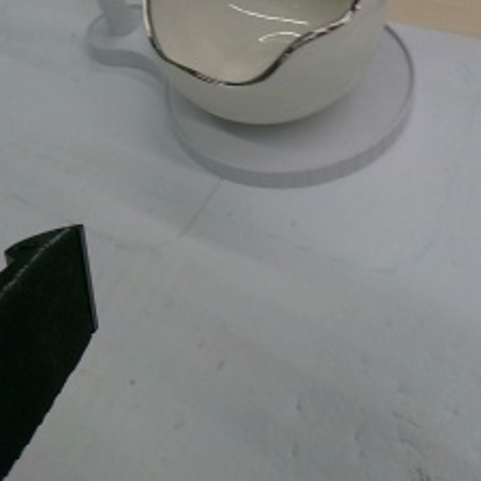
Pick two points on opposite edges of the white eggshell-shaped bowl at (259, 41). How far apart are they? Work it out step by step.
Physical size ≈ 12.1 cm
Opposite edges: (152, 45), (375, 45)
Apparent size = 375 - 152 = 223 px
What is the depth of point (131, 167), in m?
0.302
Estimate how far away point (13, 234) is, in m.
0.285
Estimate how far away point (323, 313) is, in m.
0.240
